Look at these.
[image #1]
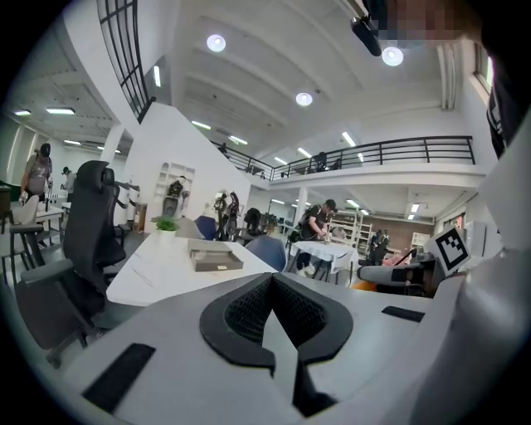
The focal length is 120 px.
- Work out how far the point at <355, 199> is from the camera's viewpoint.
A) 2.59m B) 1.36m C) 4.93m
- C
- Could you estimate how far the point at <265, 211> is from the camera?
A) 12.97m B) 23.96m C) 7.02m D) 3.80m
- C
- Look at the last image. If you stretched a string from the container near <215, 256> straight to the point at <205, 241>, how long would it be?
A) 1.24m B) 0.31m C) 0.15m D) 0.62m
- C
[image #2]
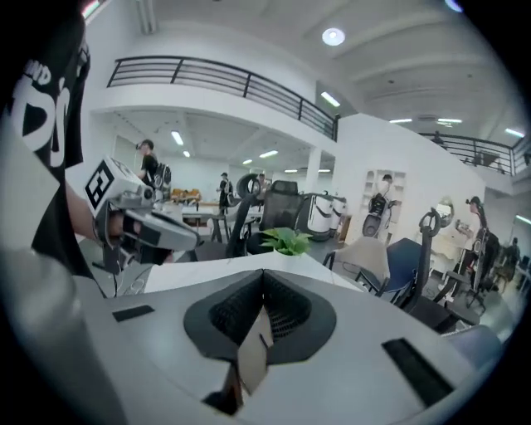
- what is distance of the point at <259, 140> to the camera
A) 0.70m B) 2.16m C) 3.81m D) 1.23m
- C
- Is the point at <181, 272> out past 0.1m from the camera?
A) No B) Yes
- B
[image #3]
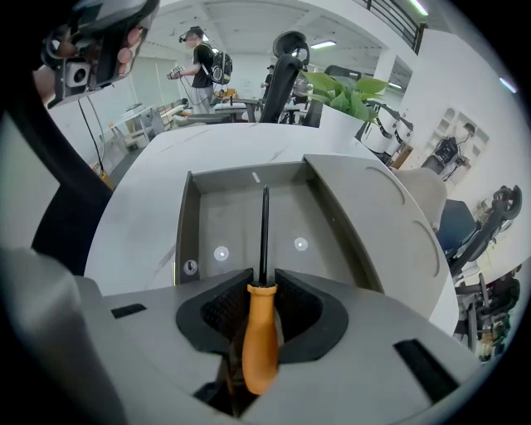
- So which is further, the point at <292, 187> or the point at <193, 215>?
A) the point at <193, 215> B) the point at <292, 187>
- B
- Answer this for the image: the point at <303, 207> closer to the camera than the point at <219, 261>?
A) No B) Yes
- A
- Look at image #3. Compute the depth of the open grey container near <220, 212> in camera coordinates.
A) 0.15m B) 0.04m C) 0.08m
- A
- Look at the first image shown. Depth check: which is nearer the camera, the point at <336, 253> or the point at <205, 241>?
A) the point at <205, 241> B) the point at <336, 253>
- A
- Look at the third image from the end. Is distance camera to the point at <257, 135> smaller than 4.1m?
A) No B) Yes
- A
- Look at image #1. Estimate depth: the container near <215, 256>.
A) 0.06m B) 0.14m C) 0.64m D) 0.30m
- C
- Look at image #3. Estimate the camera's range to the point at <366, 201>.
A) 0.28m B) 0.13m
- B
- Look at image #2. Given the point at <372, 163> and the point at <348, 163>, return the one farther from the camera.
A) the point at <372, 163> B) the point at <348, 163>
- B
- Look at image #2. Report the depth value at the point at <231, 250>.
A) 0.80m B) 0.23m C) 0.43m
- A
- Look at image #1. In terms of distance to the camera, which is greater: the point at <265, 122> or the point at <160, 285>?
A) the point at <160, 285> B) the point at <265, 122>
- B
